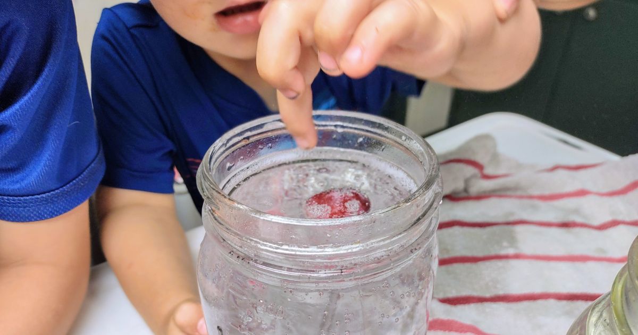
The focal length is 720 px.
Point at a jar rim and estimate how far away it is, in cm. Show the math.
Pixel: (220, 143)
Endpoints: (197, 175), (438, 166)
Size in the image = √((438 - 197)² + (175 - 166)²) = 241 px
Real size ≈ 8.6 cm
Distance from the camera = focal length · real size / size in the image = 720 · 8.6 / 241 = 25.7 cm
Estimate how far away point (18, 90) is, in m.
0.32
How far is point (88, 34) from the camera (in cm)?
39.7
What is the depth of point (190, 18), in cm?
33.6
